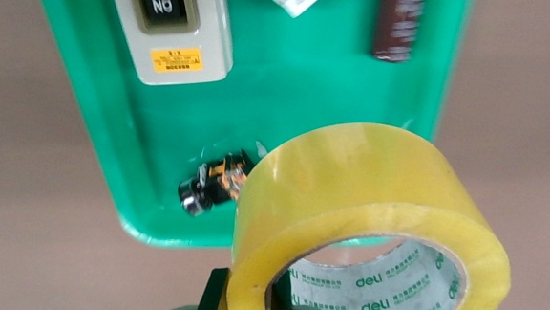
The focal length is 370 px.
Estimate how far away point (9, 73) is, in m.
0.282
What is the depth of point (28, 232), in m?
0.388
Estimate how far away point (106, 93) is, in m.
0.274
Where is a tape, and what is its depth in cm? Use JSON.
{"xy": [354, 181], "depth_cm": 12.2}
